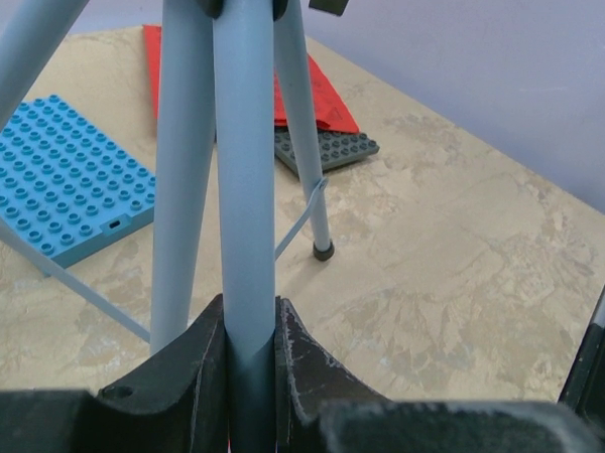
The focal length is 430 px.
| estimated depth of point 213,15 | 97 mm |
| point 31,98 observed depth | 458 mm |
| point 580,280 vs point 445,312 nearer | point 445,312 |
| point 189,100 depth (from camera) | 121 mm |
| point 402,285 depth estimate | 411 mm |
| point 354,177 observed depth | 514 mm |
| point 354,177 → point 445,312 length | 190 mm |
